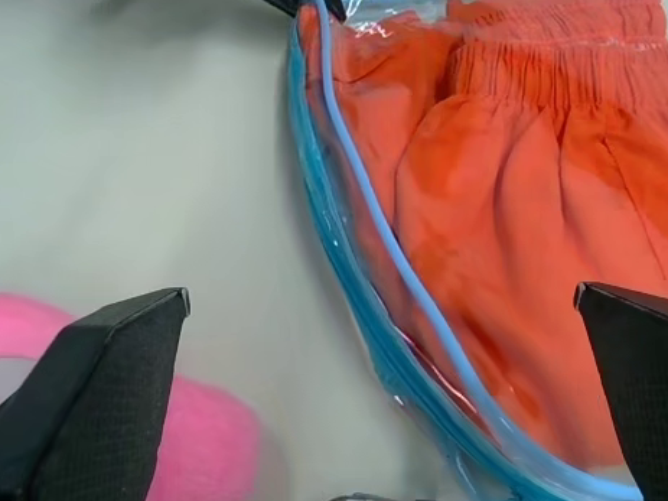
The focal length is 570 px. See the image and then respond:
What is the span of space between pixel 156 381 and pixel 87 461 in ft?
0.077

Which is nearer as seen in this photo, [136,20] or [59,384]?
[59,384]

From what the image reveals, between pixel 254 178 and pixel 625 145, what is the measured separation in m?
0.133

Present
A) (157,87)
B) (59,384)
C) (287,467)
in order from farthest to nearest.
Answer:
(157,87)
(287,467)
(59,384)

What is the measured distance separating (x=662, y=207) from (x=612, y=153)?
0.025m

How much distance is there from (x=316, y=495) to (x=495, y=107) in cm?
14.0

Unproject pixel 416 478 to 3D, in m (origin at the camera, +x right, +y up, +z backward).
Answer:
(0.022, -0.061, -0.150)

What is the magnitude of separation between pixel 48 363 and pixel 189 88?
0.191 m

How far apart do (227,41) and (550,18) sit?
5.48 inches

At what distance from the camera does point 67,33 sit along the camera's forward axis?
0.257 m

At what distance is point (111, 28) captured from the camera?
10.19 inches

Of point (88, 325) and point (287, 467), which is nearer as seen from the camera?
point (88, 325)

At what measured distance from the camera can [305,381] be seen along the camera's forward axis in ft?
0.548

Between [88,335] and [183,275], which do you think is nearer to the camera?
[88,335]

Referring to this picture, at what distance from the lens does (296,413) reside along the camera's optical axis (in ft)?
0.527

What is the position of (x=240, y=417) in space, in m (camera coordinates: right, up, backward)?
(-0.024, -0.043, -0.146)

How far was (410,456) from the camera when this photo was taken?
0.503ft

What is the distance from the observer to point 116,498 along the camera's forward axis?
0.073m

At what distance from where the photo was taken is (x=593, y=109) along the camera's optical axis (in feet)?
0.658

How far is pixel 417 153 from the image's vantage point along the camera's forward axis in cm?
18.9

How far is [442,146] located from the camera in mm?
189

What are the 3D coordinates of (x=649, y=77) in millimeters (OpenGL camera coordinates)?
(120, 66, -210)

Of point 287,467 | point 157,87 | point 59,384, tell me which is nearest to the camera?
point 59,384
